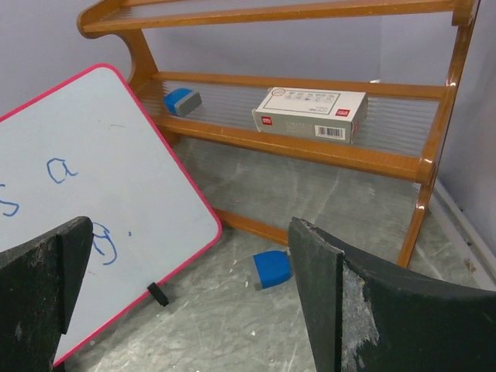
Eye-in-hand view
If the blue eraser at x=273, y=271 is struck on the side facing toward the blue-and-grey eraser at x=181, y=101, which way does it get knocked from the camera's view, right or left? right
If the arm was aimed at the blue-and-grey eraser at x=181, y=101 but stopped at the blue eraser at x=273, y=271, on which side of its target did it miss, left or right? right
